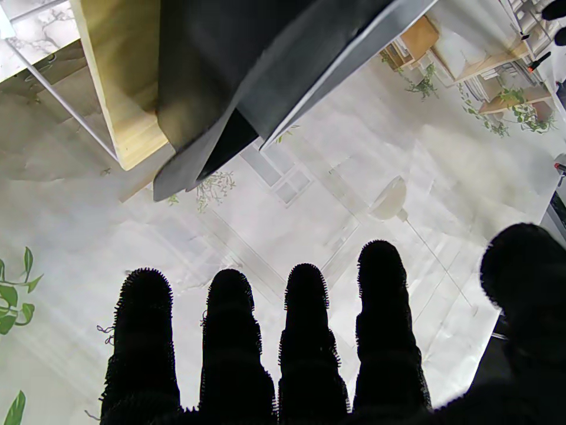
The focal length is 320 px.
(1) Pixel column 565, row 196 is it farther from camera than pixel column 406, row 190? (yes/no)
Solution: Yes
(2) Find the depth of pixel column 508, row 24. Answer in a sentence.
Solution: I'd estimate 1173 millimetres.
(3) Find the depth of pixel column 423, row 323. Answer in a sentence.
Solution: It's 751 millimetres away.
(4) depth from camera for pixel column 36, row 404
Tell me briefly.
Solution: Roughly 516 millimetres.
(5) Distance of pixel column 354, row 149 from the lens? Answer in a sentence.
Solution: The depth is 774 millimetres.
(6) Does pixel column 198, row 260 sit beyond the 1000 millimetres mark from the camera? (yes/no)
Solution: No
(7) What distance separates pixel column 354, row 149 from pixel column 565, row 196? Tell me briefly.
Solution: About 2140 millimetres, straight-line.
